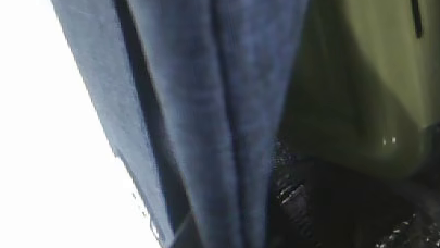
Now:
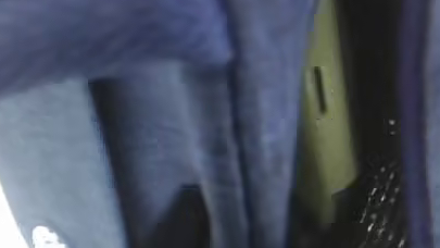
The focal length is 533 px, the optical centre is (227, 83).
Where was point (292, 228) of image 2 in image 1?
on the gripper
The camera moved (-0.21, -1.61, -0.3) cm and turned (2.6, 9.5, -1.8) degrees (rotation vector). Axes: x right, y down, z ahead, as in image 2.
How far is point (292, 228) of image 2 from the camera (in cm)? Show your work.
In image 1: it moves with the camera, so can't triangulate
Estimated depth: about 9.6 cm
